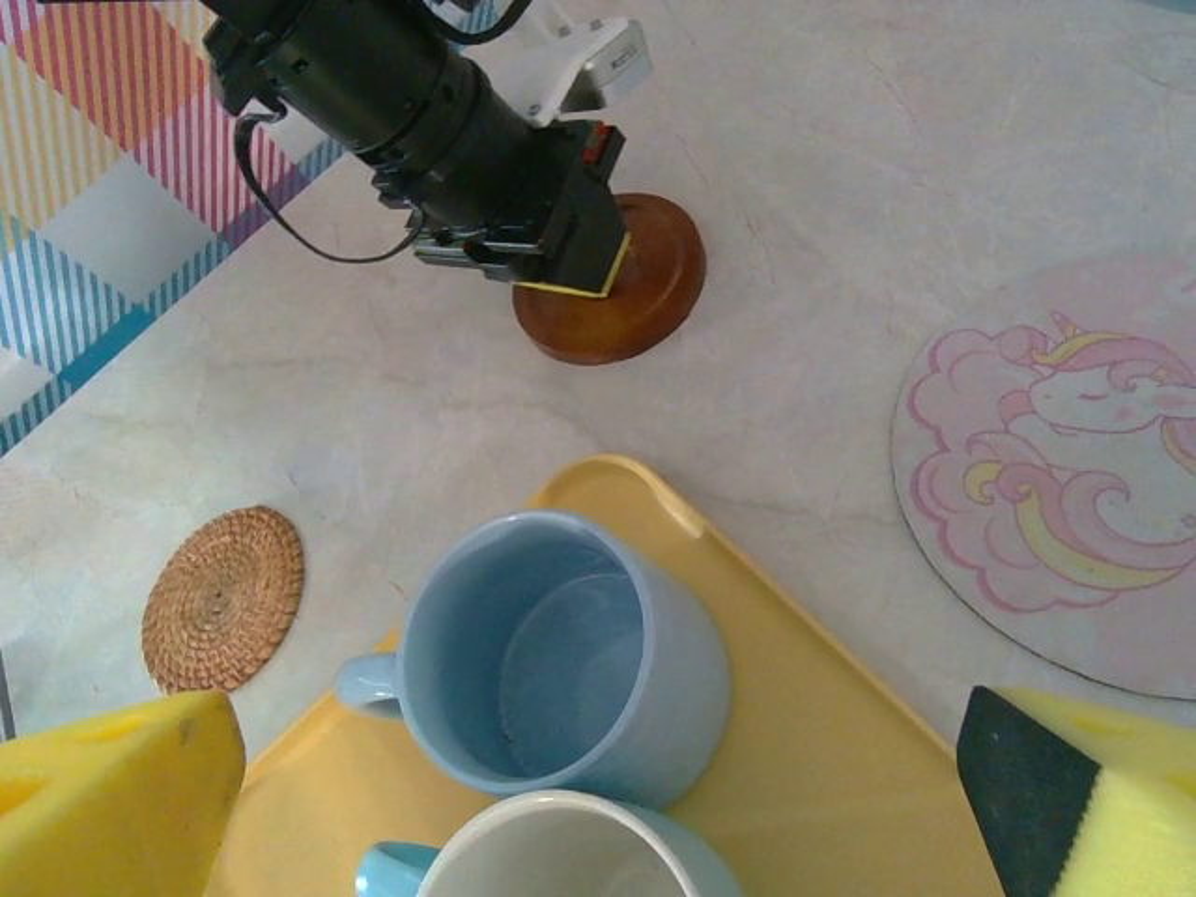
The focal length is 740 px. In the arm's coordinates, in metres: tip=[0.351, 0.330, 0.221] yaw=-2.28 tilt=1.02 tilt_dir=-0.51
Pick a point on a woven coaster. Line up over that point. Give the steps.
Woven coaster: at (221, 598)
Where the gripper would land: (779, 826)
Offset right in the image ≈ -0.284 m
Offset up in the image ≈ 0.116 m
Image right, in the arm's axes = (cos(yaw), sin(yaw)) = (cos(-2.28), sin(-2.28)) = (-0.651, -0.759)
Image up, in the arm's axes = (-sin(yaw), cos(yaw)) = (0.759, -0.651)
Move = offset right × image right + offset up × image up = -0.284 × (-0.651, -0.759) + 0.116 × (0.759, -0.651) = (0.273, 0.140) m
Goal = tip + move = (0.351, 0.330) + (0.273, 0.140) = (0.624, 0.470) m
Distance to move = √(0.273² + 0.140²) = 0.307 m
Lined up before moving (within 0.02 m)? 0.307 ≥ 0.02, so no
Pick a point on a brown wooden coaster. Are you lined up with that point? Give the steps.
Brown wooden coaster: at (645, 290)
Where the gripper would land: (779, 826)
Offset right in the image ≈ -0.033 m
Offset up in the image ≈ 0.241 m
Image right, in the arm's axes = (cos(yaw), sin(yaw)) = (cos(-2.28), sin(-2.28)) = (-0.651, -0.759)
Image up, in the arm's axes = (-sin(yaw), cos(yaw)) = (0.759, -0.651)
Move = offset right × image right + offset up × image up = -0.033 × (-0.651, -0.759) + 0.241 × (0.759, -0.651) = (0.204, -0.132) m
Goal = tip + move = (0.351, 0.330) + (0.204, -0.132) = (0.555, 0.198) m
Distance to move = √(0.204² + (-0.132)²) = 0.243 m
Lined up (within 0.02 m)? 0.243 ≥ 0.02, so no
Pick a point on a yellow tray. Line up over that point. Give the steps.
Yellow tray: at (841, 748)
Where the gripper would land: (779, 826)
Offset right in the image ≈ 0.026 m
Offset up in the image ≈ 0.024 m
Image right, in the arm's axes = (cos(yaw), sin(yaw)) = (cos(-2.28), sin(-2.28)) = (-0.651, -0.759)
Image up, in the arm's axes = (-sin(yaw), cos(yaw)) = (0.759, -0.651)
Move = offset right × image right + offset up × image up = 0.026 × (-0.651, -0.759) + 0.024 × (0.759, -0.651) = (0.001, -0.035) m
Goal = tip + move = (0.351, 0.330) + (0.001, -0.035) = (0.352, 0.295) m
Distance to move = √(0.001² + (-0.035)²) = 0.035 m
Lined up before moving (within 0.02 m)? 0.035 ≥ 0.02, so no
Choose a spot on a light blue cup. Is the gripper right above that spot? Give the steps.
Light blue cup: at (561, 664)
Where the gripper would land: (779, 826)
Offset right in the image ≈ -0.082 m
Offset up in the image ≈ 0.063 m
Image right, in the arm's axes = (cos(yaw), sin(yaw)) = (cos(-2.28), sin(-2.28)) = (-0.651, -0.759)
Image up, in the arm's axes = (-sin(yaw), cos(yaw)) = (0.759, -0.651)
Move = offset right × image right + offset up × image up = -0.082 × (-0.651, -0.759) + 0.063 × (0.759, -0.651) = (0.101, 0.021) m
Goal = tip + move = (0.351, 0.330) + (0.101, 0.021) = (0.452, 0.351) m
Distance to move = √(0.101² + 0.021²) = 0.103 m
Lined up (within 0.02 m)? 0.103 ≥ 0.02, so no
